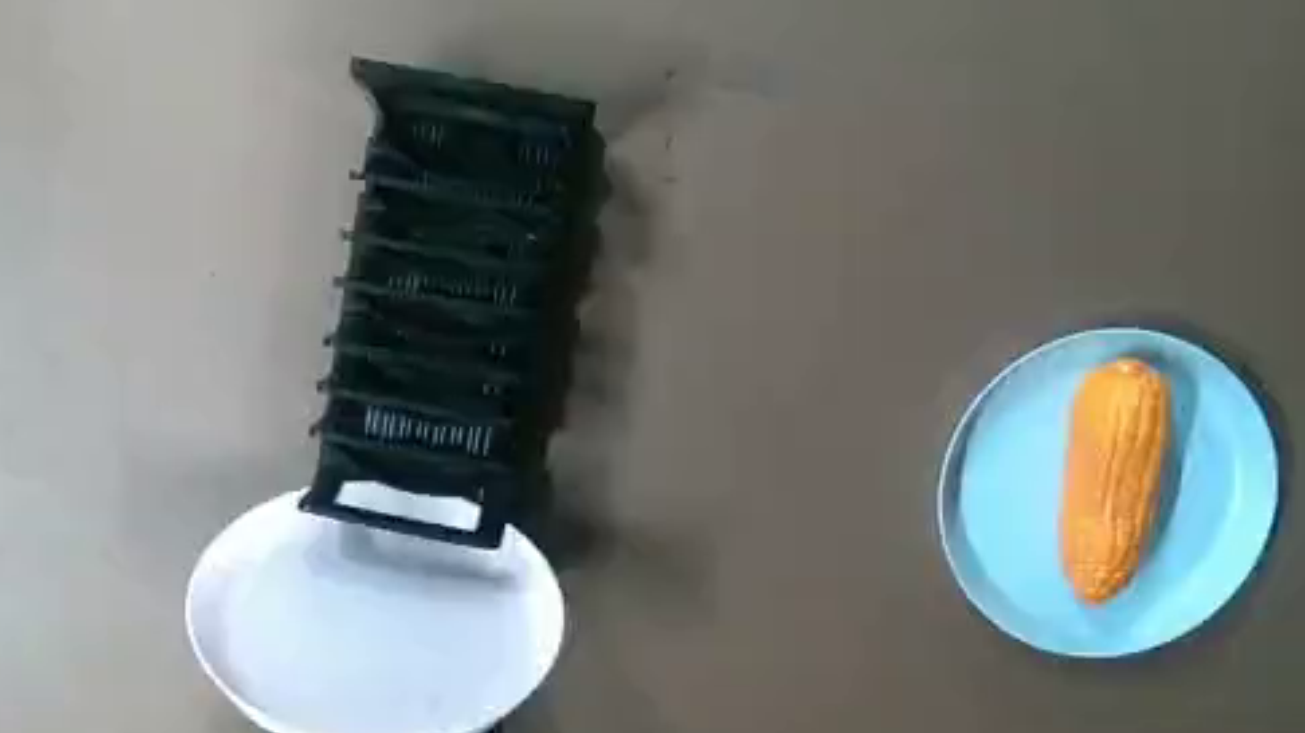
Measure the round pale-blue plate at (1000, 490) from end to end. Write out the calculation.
Actual size ~ 18.6 cm
Edge pixels: (938, 492), (1276, 492)
Apparent size = 1276 - 938 = 338 px
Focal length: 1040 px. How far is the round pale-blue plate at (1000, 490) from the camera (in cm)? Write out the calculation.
Depth = focal length * actual size / apparent size = 1040 * 18.6 / 338 = 57.2 cm
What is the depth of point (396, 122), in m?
0.543
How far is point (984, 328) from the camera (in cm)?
57.5
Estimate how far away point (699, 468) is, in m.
0.593
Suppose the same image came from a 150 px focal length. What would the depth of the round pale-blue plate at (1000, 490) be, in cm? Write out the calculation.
Depth = focal length * actual size / apparent size = 150 * 18.6 / 338 = 8.3 cm
